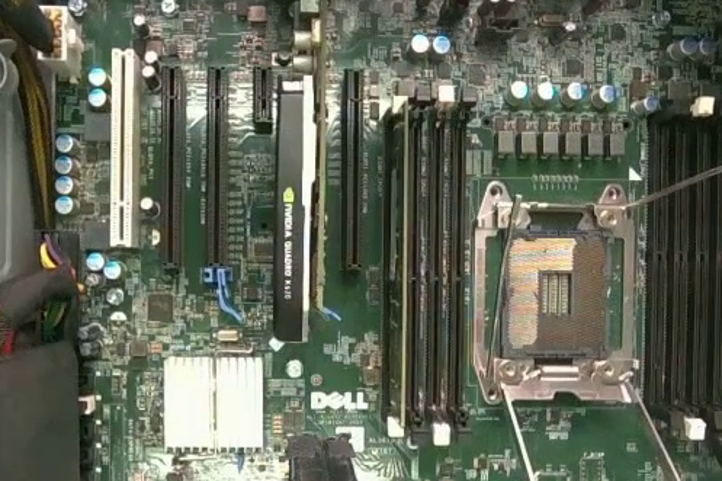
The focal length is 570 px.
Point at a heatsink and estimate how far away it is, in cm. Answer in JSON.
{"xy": [214, 395], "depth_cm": 25.9}
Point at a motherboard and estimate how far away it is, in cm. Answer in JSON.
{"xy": [363, 221], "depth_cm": 26.1}
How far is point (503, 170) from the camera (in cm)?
26.5
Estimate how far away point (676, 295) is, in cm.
26.6
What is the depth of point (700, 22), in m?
0.267
